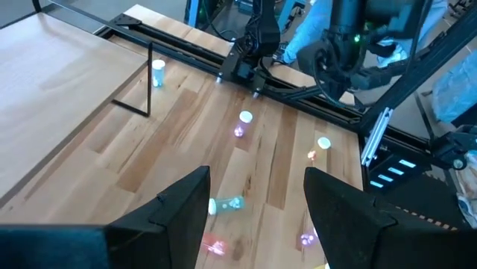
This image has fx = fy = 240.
In the left-right direction, the bottle at (220,205) is displaced from the claw by 4.5 centimeters left.
The separation between the fingertips and the white cap at (246,116) measures 40.4 centimeters.
Judging by the wrist camera, the tool tip reaches alignment with the bottle at (220,205) by moving down.
The fingertips would draw even with the bottle at (220,205) after a forward move of 26.9 centimeters.
